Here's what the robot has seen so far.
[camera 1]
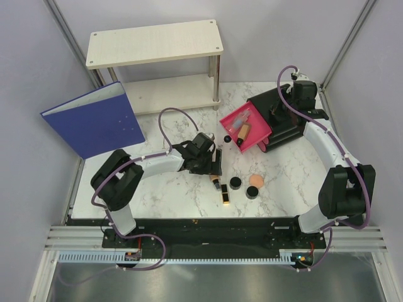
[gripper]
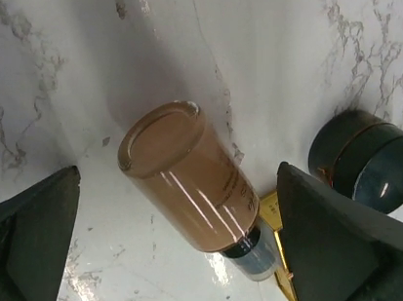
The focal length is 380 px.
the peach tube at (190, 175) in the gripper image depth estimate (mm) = 129
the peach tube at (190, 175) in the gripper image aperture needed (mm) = 33
